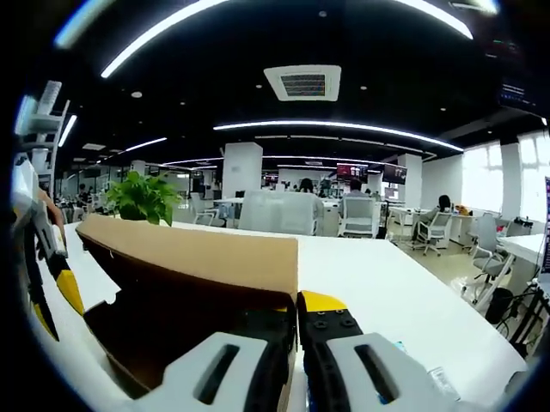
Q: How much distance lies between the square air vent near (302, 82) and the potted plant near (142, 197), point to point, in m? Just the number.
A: 2.53
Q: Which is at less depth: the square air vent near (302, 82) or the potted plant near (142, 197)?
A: potted plant
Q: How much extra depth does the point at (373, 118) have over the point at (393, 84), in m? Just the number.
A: 1.24
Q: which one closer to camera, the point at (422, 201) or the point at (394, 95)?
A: point at (394, 95)
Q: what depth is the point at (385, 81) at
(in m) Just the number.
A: 1.87
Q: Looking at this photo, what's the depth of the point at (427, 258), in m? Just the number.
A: 2.56
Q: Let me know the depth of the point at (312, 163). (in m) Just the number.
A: 4.68
